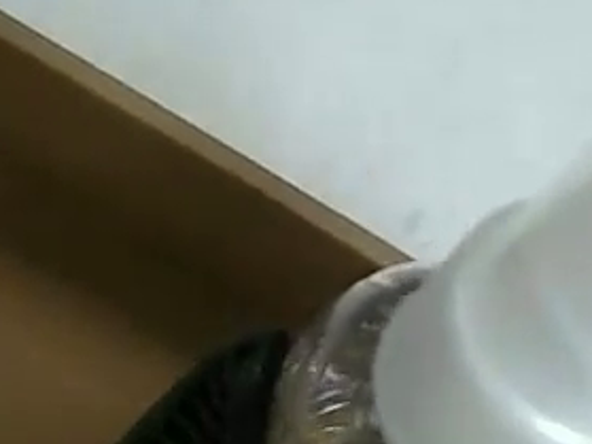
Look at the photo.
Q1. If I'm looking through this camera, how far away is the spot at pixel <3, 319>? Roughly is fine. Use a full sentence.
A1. The spot at pixel <3, 319> lies at roughly 19 centimeters from the camera.

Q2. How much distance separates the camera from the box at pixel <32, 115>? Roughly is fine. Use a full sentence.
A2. In camera coordinates, the box at pixel <32, 115> has a depth of 18 centimeters.

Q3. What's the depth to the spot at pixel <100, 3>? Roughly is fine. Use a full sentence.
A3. Looking through the camera, the spot at pixel <100, 3> is about 22 centimeters away.

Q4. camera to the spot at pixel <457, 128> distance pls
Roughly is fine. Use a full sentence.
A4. The spot at pixel <457, 128> has a depth from the camera of 21 centimeters.

